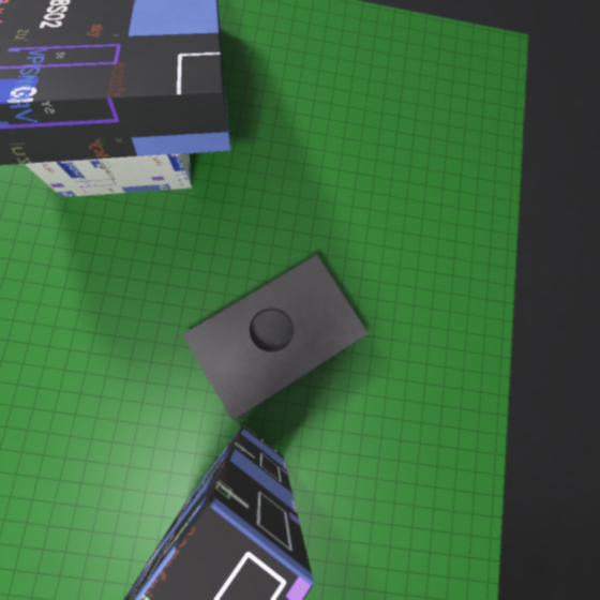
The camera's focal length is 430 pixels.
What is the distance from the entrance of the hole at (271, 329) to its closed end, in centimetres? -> 1.5
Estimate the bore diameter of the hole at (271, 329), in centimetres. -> 3.2
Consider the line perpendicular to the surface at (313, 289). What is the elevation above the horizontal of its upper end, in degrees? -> 90
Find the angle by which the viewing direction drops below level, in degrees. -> 79
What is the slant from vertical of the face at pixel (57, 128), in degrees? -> 24
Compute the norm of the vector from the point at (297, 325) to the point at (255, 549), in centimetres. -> 19.7
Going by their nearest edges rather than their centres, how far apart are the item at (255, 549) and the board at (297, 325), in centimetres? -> 0.7
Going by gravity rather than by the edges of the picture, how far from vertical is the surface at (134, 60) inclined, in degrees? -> 66
